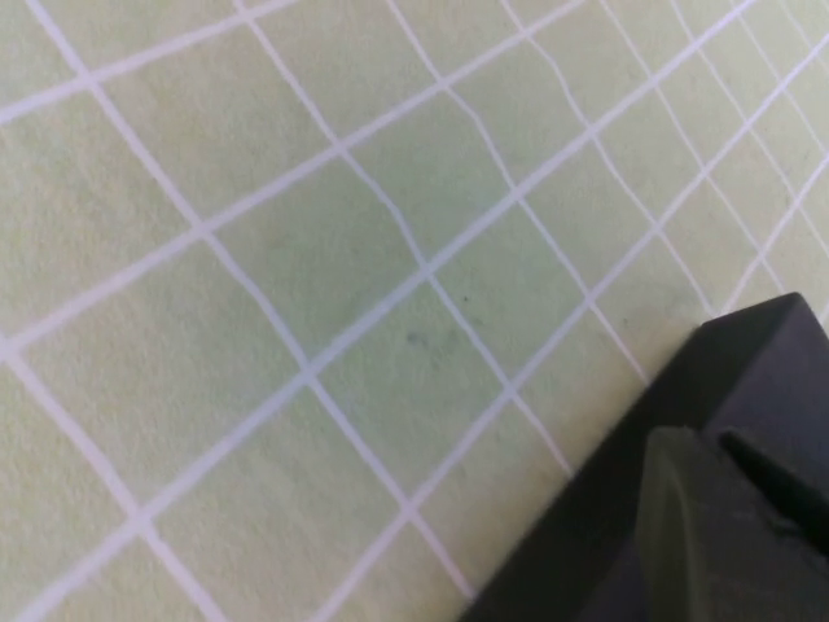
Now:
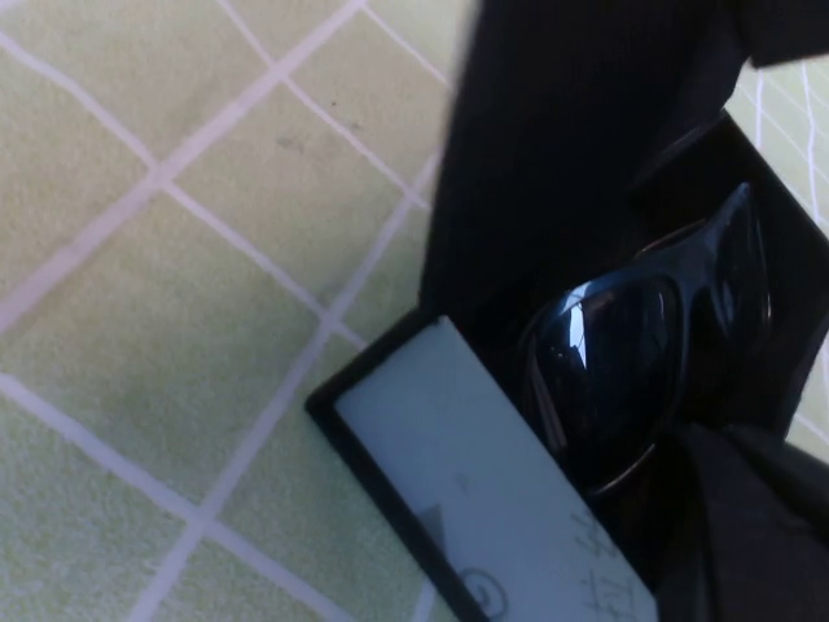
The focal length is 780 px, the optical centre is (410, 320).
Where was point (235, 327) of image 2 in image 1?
[331, 505]
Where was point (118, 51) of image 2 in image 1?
[303, 258]
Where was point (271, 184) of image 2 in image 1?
[392, 377]
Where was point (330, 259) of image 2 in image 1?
[422, 448]
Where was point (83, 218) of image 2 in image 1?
[244, 407]
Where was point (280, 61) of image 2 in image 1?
[431, 260]
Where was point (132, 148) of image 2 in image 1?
[294, 346]
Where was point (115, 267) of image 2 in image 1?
[257, 449]
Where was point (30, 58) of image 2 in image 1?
[237, 268]
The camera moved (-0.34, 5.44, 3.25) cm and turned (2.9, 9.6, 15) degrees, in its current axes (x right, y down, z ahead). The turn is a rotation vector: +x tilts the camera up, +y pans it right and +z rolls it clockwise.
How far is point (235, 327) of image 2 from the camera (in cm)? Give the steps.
Same point in image 1: (331, 505)
Lens distortion: small
Without the rotation = (331, 505) rotated by (-2.9, -9.6, -15) degrees = (254, 585)
Parallax in y = 585 - 327 = 258 px
Pixels from centre = 585 - 320 = 265 px
Depth = (focal length * move down - pixels from centre * move ahead) / parallax = (780 * 5.44 - 265 * 3.25) / 258 = (4243.2 - 861.25) / 258 = 3381.95 / 258 = 13.1 cm
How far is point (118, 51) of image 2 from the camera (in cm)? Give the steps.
Same point in image 1: (303, 258)
Lens distortion: small
Without the rotation = (303, 258) rotated by (-2.9, -9.6, -15) degrees = (159, 344)
Parallax in y = 344 - 51 = 293 px
Pixels from centre = 344 - 320 = 24 px
Depth = (focal length * move down - pixels from centre * move ahead) / parallax = (780 * 5.44 - 24 * 3.25) / 293 = (4243.2 - 78) / 293 = 4165.2 / 293 = 14.2 cm
